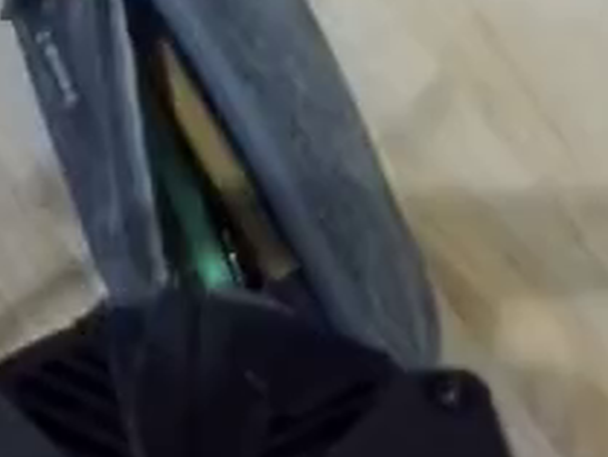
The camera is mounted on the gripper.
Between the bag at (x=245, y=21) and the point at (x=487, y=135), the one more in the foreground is the bag at (x=245, y=21).
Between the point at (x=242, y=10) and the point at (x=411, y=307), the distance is 3.6 inches.
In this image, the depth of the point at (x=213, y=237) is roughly 12.0 inches.
